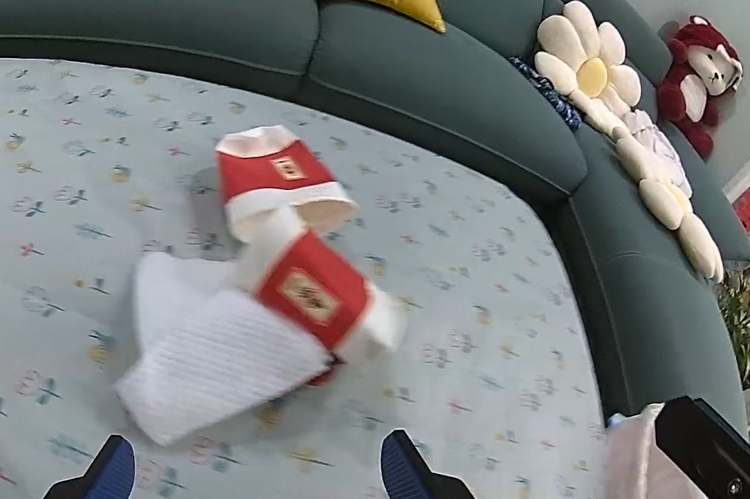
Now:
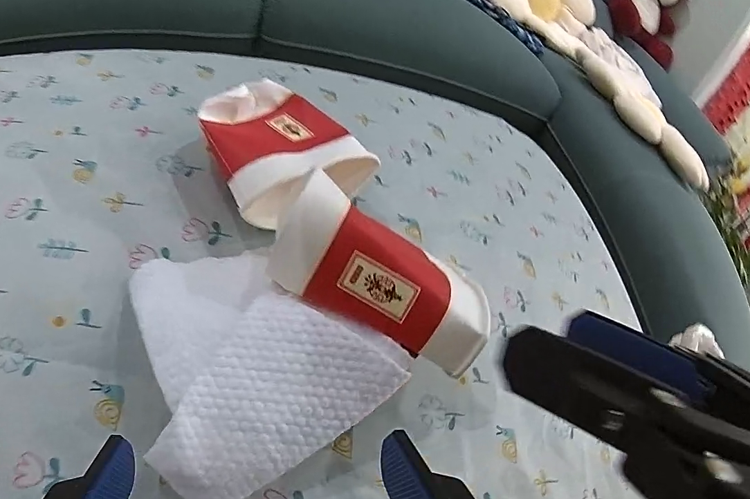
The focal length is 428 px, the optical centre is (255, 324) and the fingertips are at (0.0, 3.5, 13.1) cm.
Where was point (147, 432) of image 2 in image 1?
[122, 369]
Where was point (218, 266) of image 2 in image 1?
[205, 265]
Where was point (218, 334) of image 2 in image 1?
[187, 310]
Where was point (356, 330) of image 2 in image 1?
[288, 325]
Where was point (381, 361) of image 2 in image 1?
[301, 351]
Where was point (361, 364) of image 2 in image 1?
[285, 350]
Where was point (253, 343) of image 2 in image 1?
[210, 320]
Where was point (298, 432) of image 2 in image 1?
[228, 391]
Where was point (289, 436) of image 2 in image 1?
[221, 392]
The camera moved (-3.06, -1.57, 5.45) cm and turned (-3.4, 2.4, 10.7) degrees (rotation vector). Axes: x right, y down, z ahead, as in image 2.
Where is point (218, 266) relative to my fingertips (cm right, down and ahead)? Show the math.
Match in image 1: (205, 265)
Lens distortion: small
Without the rotation = (205, 265) rotated by (3.4, -2.4, -10.7) degrees = (174, 251)
Shift in x = 174 − 218 = -44 px
Pixels from centre = 174 − 255 = -81 px
Depth = (focal length × move right − pixels from centre × move ahead) ÷ shift = (428 × (-3.06) − (-81) × 5.45) ÷ (-44) = (-1309.68 − (-441.45)) ÷ (-44) = -868.23 ÷ (-44) = 19.7 cm
Right of the camera = (x − centre x) × depth ÷ focal length = (218 − 255) × 19.7 ÷ 428 = -1.7 cm
Down from the camera = (y − centre y) × depth ÷ focal length = (266 − 324) × 19.7 ÷ 428 = -2.7 cm
Offset = (right, down, depth) − fingertips = (-1.7, -2.7, 19.7) − (0.0, 3.5, 13.1) = (-1.7, -6.2, 6.6) cm
If I closed now, would that point be between the fingertips? no
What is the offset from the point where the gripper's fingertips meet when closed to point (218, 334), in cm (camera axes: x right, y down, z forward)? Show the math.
Match in image 1: (187, 310)
Lens distortion: small
Without the rotation = (187, 310) rotated by (3.4, -2.4, -10.7) degrees = (165, 299)
Shift in x = 165 − 218 = -53 px
Pixels from centre = 165 − 255 = -90 px
Depth = (focal length × move right − pixels from centre × move ahead) ÷ shift = (428 × (-3.06) − (-90) × 5.45) ÷ (-53) = (-1309.68 − (-490.5)) ÷ (-53) = -819.18 ÷ (-53) = 15.5 cm
Right of the camera = (x − centre x) × depth ÷ focal length = (218 − 255) × 15.5 ÷ 428 = -1.3 cm
Down from the camera = (y − centre y) × depth ÷ focal length = (334 − 324) × 15.5 ÷ 428 = 0.4 cm
Offset = (right, down, depth) − fingertips = (-1.3, 0.4, 15.5) − (0.0, 3.5, 13.1) = (-1.3, -3.1, 2.4) cm
If I closed now, would that point be between the fingertips? no
